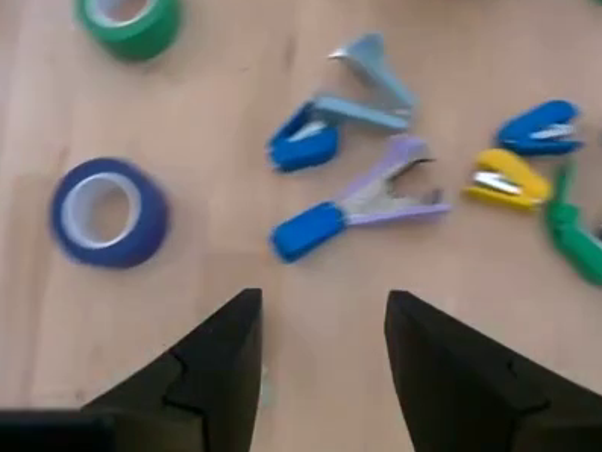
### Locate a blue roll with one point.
<109, 211>

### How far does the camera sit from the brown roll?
I don't see the brown roll anywhere in the frame.

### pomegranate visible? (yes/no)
No

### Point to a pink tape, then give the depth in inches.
I don't see a pink tape.

